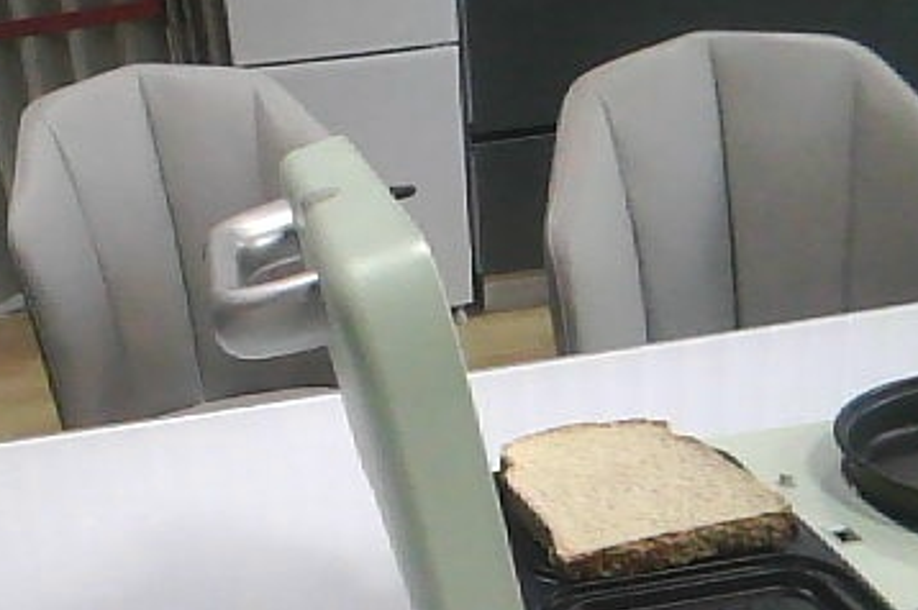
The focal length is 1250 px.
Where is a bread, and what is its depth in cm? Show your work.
Location: (621, 498)
Endpoints: (519, 514), (746, 472)
Span in the image = sqrt((746 - 519)^2 + (514 - 472)^2) = 231 px
Real span ≈ 10.8 cm
Distance = focal length * real span / span in the image = 1250 * 10.8 / 231 = 58.4 cm
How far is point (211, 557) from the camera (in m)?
0.727
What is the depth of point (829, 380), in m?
0.871
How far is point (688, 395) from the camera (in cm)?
87.1
